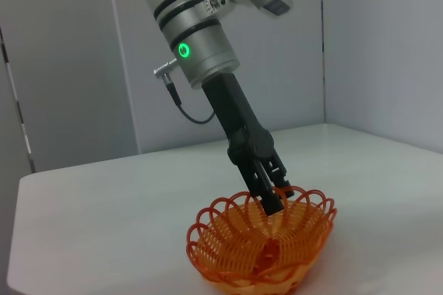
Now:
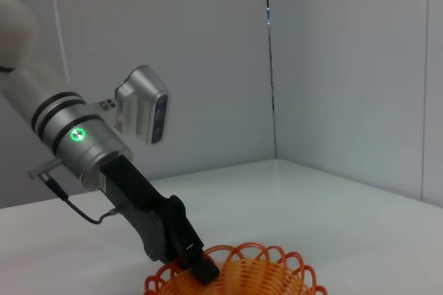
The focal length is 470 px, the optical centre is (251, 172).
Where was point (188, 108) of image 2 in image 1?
[236, 71]
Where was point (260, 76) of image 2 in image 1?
[309, 37]
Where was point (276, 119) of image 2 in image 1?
[325, 82]
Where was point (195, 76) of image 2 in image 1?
[243, 38]
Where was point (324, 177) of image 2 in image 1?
[375, 140]
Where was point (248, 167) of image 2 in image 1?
[296, 131]
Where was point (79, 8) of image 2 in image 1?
out of view
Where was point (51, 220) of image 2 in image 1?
[107, 179]
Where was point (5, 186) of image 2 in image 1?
[61, 148]
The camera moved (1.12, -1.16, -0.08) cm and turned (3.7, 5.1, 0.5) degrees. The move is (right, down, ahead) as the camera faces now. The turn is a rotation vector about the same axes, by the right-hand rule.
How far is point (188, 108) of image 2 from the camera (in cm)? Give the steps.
Same point in image 1: (236, 71)
Lens distortion: small
Without the rotation = (236, 71) rotated by (-3.7, -5.1, -0.5) degrees = (194, 102)
Shift in x = 194 - 188 = 6 px, too small to triangulate
Depth by eye ≈ 92.0 cm
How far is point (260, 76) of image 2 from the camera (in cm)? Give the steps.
Same point in image 1: (309, 37)
Lens distortion: small
Without the rotation = (309, 37) rotated by (-3.7, -5.1, -0.5) degrees = (265, 70)
Shift in y = 70 - 76 = -6 px, too small to triangulate
Depth by eye ≈ 97.6 cm
